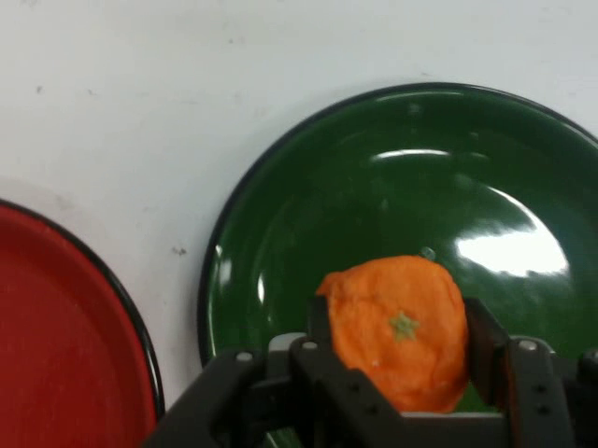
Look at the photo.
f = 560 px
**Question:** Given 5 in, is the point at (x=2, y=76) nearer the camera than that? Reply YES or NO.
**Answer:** NO

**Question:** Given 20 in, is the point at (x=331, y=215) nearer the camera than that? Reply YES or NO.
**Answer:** YES

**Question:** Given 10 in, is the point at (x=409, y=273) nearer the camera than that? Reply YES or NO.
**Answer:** YES

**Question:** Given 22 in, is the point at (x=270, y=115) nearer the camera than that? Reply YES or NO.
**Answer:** YES

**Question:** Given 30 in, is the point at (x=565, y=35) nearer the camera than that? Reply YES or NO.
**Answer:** YES

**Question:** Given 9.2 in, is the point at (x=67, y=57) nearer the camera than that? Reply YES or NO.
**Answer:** NO

